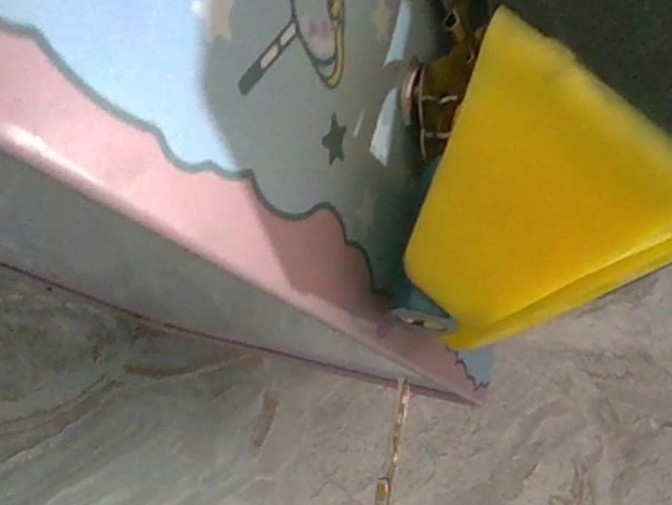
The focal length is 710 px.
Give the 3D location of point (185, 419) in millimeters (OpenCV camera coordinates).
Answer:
(-49, 54, 229)

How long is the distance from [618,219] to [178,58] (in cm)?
5.0

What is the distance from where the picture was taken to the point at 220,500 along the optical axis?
8.45 inches

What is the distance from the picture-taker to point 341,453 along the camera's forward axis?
0.247 meters

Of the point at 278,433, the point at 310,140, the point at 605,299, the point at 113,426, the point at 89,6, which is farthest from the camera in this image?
the point at 605,299

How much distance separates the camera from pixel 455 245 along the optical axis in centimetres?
9.0

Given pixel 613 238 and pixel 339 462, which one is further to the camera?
pixel 339 462

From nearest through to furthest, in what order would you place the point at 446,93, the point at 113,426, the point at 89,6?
the point at 89,6
the point at 446,93
the point at 113,426

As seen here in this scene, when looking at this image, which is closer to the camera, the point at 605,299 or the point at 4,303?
the point at 4,303

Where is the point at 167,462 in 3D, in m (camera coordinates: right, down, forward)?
(-0.052, 0.065, 0.216)

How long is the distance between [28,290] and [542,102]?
0.663 ft

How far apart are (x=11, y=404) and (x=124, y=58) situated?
17.2 centimetres

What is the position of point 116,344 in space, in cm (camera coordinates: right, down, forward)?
(-7.3, 3.1, 23.6)

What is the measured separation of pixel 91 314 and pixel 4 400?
0.043 m

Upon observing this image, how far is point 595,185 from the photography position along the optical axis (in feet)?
0.258

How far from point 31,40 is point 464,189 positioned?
1.97 inches

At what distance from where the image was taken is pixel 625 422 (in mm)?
334

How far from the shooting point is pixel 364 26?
3.78 inches

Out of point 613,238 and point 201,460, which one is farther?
point 201,460

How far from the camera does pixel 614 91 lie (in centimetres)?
7.5

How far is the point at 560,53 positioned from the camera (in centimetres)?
7.5

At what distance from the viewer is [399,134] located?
10.7 centimetres
